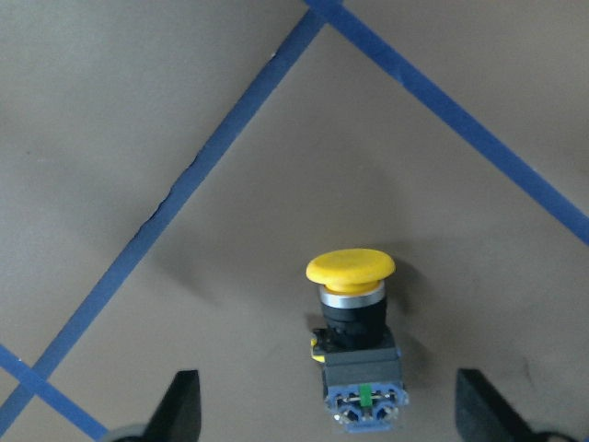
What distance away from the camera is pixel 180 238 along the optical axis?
0.21 meters

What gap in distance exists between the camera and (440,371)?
0.21 metres

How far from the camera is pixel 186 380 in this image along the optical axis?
13.5cm

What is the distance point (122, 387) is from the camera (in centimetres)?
21.9

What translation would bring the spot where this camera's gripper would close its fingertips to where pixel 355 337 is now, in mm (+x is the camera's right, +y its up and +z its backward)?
(13, 9, -21)

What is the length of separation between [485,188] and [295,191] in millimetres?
89

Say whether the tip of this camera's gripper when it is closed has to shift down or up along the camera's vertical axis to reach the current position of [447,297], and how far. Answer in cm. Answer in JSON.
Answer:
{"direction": "up", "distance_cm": 2.1}

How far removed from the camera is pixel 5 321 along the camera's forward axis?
21.6 cm

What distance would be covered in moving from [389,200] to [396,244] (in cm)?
2.2

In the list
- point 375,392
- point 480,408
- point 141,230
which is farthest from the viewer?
point 141,230

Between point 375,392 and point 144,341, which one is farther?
point 144,341

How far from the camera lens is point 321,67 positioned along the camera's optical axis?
0.20 meters

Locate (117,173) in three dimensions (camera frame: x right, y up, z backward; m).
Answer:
(-0.087, 0.023, -0.205)

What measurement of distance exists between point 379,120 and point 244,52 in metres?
0.07

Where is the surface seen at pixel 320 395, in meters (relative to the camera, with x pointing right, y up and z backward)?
(0.011, -0.088, -0.215)

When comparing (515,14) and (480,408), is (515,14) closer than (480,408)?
No

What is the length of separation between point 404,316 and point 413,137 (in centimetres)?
8.6

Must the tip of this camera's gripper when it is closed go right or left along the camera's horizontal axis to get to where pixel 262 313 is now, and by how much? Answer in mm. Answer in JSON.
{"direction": "left", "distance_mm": 30}

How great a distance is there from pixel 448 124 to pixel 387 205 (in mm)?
46

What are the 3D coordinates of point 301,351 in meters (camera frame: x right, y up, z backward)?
(0.001, -0.065, -0.213)

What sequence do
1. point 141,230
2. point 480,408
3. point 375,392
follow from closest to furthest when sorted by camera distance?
1. point 480,408
2. point 375,392
3. point 141,230

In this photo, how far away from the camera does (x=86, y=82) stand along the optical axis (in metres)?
0.20

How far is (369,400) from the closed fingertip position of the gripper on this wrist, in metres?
0.04

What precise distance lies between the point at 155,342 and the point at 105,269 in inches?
1.74

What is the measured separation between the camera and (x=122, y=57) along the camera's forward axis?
7.79 inches

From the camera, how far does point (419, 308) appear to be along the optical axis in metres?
0.21
